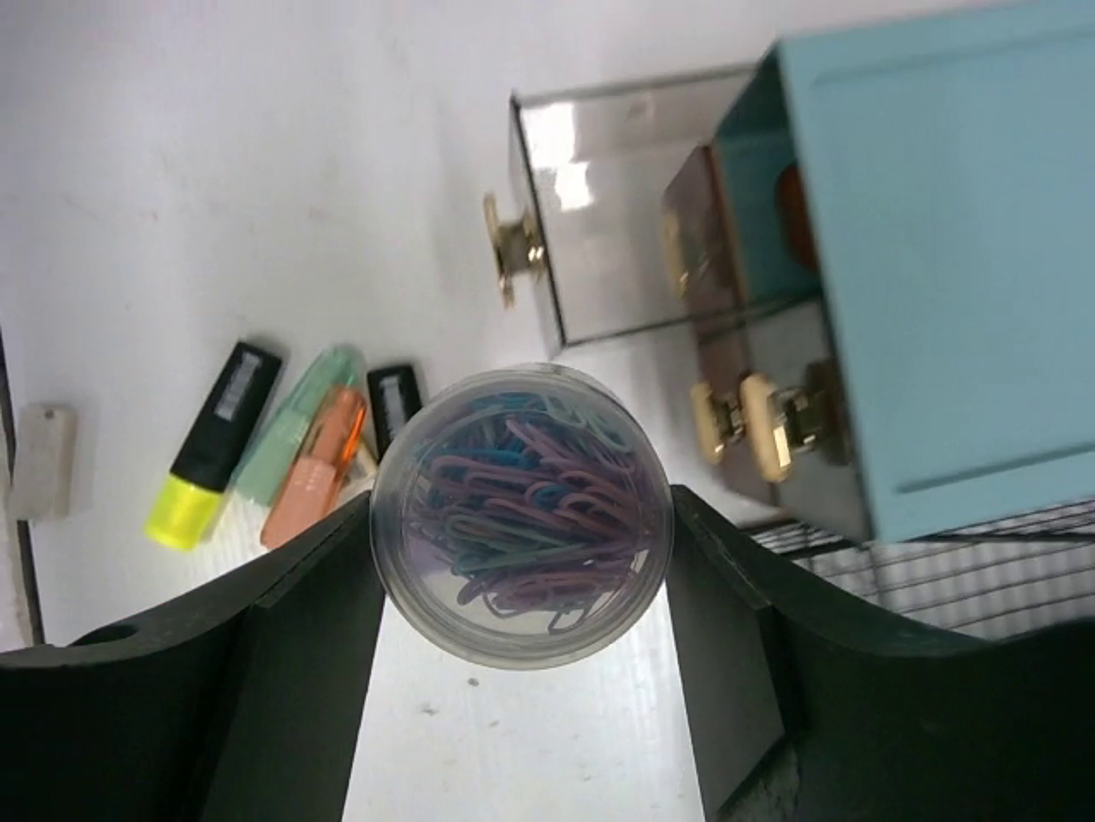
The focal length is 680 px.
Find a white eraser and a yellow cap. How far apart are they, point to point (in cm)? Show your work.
White eraser: pixel (47, 427), depth ≈ 32.2 cm
Yellow cap: pixel (183, 509), depth ≈ 32.2 cm
Gap across the image ≈ 7.8 cm
Depth gap = 32.2 − 32.2 = 0.0 cm
Distance = √(gap across the image² + depth gap²) = √(7.8² + 0.0²) = 7.8 cm
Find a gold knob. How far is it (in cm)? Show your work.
Position in the image: (515, 240)
Opposite edges: (495, 251), (542, 242)
Size in pixels = √((542 − 495)² + (251 − 242)²) = 48 px
Physical size ≈ 1.6 cm
Depth = focal length × physical size / size in pixels = 680 × 1.6 / 48 = 22.7 cm
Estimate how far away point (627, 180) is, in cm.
35.2
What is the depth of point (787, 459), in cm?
23.6
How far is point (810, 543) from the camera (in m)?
0.359
